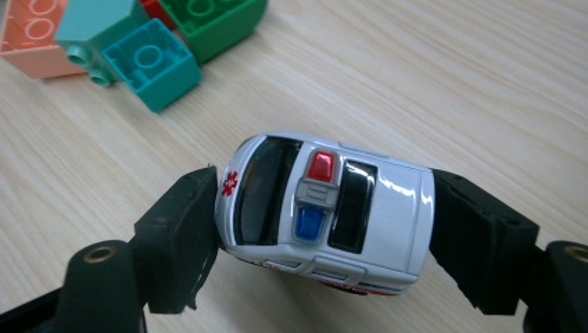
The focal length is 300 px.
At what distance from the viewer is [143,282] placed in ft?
0.208

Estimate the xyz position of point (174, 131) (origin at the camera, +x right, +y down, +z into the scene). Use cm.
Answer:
(-6.1, -1.8, 15.5)

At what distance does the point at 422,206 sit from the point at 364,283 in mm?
23

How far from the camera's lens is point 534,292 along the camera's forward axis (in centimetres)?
6.3

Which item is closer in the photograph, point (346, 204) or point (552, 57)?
point (346, 204)

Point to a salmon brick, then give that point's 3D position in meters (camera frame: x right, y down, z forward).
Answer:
(35,38), at (-0.128, -0.063, 0.148)

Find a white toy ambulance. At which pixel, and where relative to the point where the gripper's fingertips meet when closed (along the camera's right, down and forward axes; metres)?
(326, 211), offset (-0.002, 0.003, -0.047)

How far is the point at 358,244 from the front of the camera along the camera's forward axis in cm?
6.5

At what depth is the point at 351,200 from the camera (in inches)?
2.65

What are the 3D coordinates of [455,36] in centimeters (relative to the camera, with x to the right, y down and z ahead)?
(9.2, -7.4, 17.1)

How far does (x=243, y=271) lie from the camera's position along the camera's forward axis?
0.132 m

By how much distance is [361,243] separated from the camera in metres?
0.065

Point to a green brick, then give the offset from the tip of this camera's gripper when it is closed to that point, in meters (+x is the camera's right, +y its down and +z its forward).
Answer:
[214,21], offset (-0.047, -0.077, 0.033)

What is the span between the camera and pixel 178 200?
7.1 cm

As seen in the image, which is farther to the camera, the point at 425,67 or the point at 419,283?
the point at 425,67

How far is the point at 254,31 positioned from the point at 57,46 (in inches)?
3.85

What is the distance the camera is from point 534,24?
0.566ft

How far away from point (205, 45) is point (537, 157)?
0.566 ft

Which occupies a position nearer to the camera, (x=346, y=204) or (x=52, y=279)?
(x=346, y=204)

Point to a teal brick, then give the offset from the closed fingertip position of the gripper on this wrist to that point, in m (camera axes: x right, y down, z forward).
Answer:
[149, 63], offset (-0.081, -0.058, 0.037)

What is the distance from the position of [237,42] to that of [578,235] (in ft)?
0.631
